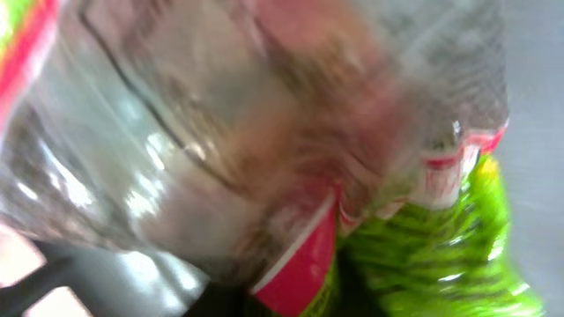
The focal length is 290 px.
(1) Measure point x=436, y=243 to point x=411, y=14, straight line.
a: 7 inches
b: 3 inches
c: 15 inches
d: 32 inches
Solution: b
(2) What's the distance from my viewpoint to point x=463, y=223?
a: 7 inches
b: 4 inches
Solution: b
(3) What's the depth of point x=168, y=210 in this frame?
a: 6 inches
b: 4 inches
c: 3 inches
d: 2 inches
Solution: b
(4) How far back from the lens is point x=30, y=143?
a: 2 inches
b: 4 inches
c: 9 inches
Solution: b
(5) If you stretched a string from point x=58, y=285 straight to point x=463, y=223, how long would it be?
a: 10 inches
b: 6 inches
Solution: b
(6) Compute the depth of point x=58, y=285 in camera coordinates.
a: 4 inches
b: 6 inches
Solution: a
